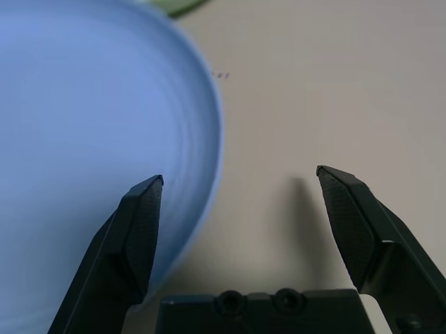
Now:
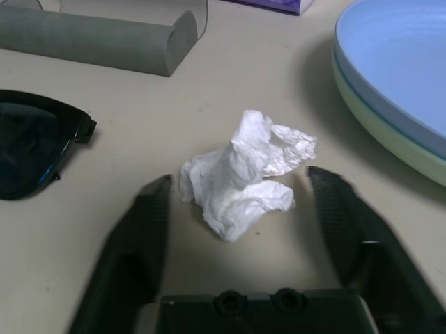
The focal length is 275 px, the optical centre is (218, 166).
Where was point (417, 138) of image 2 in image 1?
out of view
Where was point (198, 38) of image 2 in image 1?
out of view
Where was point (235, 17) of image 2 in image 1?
out of view
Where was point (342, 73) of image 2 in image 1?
out of view
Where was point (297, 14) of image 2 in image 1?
out of view
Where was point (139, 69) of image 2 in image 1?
out of view
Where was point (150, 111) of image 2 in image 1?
out of view
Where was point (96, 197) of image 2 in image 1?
out of view
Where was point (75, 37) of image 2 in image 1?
out of view
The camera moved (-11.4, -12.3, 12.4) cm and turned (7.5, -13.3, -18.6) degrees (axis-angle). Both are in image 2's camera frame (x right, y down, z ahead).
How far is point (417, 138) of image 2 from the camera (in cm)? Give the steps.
In image 1: out of view, so can't triangulate
Depth ~ 11.4 cm
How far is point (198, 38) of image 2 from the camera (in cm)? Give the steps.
In image 1: out of view, so can't triangulate
Depth ~ 23.6 cm
